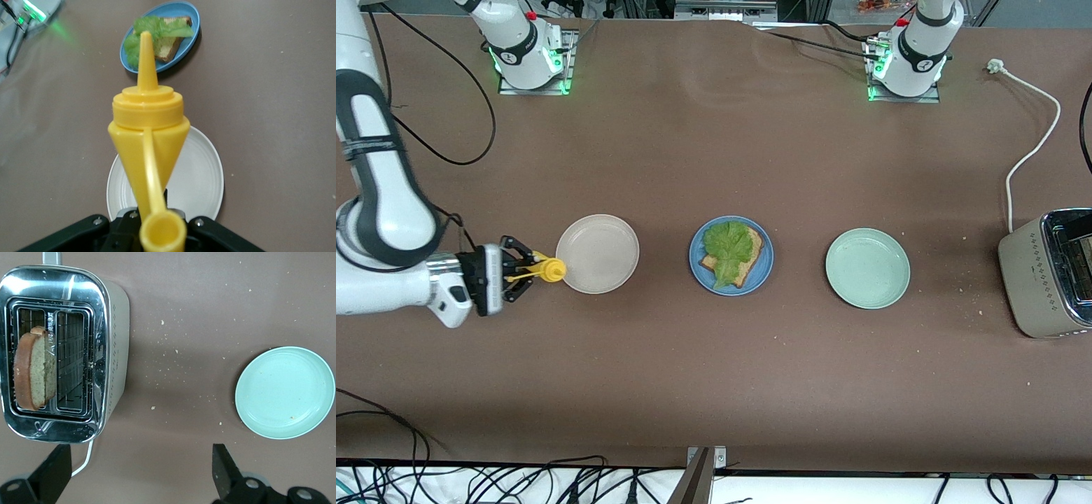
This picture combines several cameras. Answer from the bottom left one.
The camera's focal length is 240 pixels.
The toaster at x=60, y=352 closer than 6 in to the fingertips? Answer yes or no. No
